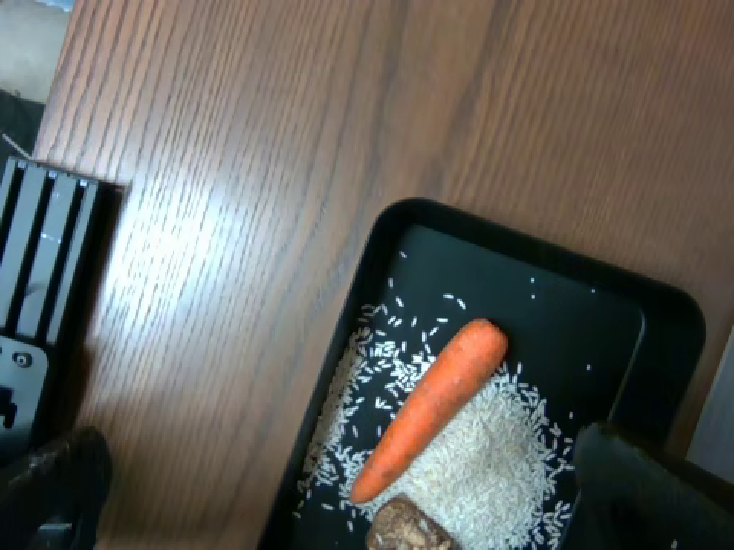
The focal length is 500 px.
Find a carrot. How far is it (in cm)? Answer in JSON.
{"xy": [456, 376], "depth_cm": 28.0}
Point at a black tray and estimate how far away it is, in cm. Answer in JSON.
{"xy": [606, 329], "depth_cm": 29.8}
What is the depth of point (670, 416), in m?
0.263
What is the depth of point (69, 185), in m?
0.296
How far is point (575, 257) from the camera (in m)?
0.268
